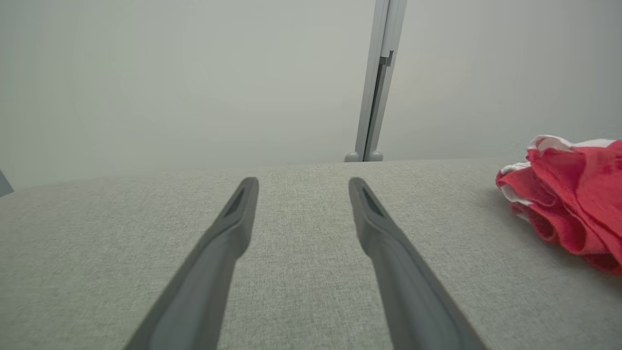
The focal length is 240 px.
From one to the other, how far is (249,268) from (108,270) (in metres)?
0.115

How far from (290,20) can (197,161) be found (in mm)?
412

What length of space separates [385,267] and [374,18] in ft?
1.912

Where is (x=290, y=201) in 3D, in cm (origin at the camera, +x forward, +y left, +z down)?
(27.0, 2.1, 3.6)

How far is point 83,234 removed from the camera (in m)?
0.222

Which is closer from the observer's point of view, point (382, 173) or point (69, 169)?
point (382, 173)

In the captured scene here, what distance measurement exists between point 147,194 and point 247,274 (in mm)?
187

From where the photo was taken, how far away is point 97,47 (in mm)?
477

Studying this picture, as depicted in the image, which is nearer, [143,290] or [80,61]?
[143,290]

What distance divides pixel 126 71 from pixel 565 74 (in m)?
1.114

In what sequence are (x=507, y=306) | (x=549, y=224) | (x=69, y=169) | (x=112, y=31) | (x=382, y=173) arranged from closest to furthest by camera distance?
(x=507, y=306), (x=549, y=224), (x=382, y=173), (x=112, y=31), (x=69, y=169)

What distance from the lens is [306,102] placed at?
586 mm

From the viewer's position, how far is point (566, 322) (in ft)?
0.502

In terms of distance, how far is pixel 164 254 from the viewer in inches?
7.93

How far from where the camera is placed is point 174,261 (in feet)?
0.636

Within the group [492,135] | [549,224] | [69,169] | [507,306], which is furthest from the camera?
[492,135]

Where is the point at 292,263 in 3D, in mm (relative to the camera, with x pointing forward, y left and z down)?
(194, 14, 77)

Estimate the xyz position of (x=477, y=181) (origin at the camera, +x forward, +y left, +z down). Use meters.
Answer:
(0.319, -0.228, 0.016)

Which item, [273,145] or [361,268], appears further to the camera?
[273,145]

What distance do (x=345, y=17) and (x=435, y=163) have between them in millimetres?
363

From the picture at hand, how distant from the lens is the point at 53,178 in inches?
24.01

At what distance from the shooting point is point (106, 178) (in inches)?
13.06

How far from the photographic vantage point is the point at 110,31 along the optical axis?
46.5cm
